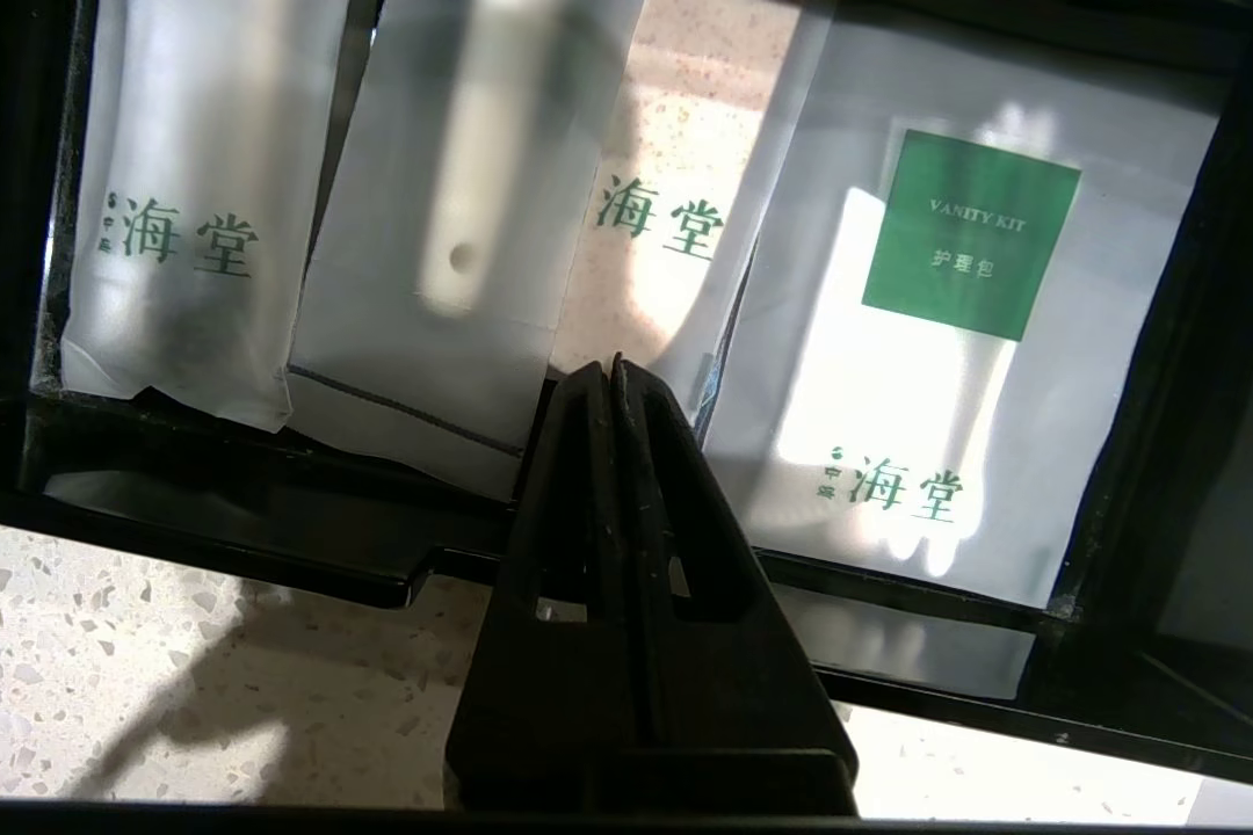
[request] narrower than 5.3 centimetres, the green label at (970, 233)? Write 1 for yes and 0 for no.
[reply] 1
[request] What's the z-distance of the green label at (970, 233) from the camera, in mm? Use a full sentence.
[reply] The camera is separated from the green label at (970, 233) by 120 millimetres.
